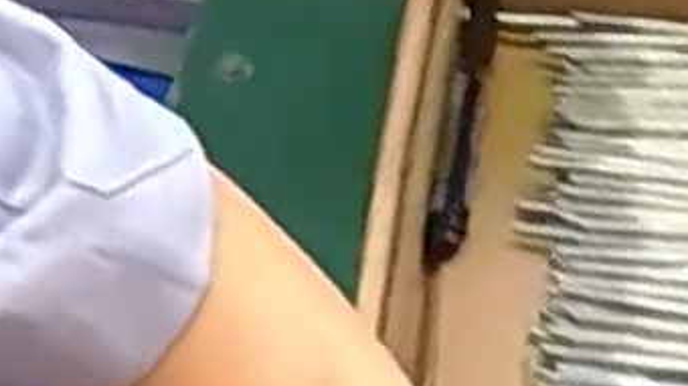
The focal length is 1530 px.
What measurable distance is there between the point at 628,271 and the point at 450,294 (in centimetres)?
6.6

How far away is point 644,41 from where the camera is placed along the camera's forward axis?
0.650m

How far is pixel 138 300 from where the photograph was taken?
13.39 inches

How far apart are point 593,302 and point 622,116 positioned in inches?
3.65

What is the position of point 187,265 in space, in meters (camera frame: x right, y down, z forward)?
(-0.036, 0.017, 0.348)

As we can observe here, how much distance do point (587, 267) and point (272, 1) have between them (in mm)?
244

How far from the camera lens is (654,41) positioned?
0.650m

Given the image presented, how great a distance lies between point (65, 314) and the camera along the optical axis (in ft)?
1.082

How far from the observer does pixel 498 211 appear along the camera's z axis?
1.973 ft

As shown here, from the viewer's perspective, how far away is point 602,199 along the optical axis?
59.8cm

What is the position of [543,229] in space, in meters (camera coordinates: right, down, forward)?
(0.076, 0.014, 0.595)

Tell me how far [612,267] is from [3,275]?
0.996ft

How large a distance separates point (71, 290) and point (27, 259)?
1.2 cm

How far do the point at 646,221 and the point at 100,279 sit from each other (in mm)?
305

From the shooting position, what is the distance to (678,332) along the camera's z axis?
1.814 ft

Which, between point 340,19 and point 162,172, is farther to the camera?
point 340,19

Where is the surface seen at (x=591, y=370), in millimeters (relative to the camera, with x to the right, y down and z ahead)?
(85, 62, 542)

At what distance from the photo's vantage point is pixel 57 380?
35.0cm

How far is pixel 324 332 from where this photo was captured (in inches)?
14.32
